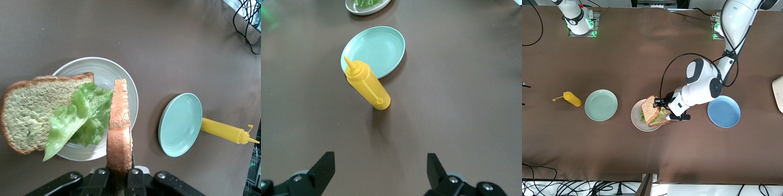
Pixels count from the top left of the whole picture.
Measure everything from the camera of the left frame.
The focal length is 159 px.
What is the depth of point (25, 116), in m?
0.210
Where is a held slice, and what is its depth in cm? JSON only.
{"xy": [120, 130], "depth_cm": 12.0}
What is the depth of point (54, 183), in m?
0.103
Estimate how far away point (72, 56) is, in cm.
28.2
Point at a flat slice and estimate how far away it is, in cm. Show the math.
Location: (28, 112)
Endpoints: (7, 143), (56, 76)
Apparent span = √((56 - 7)² + (143 - 76)²) = 83 px
Physical span ≈ 10.7 cm
Distance = focal length · physical span / apparent span = 159 · 10.7 / 83 = 20.5 cm
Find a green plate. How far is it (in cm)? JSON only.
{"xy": [180, 124], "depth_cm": 50.4}
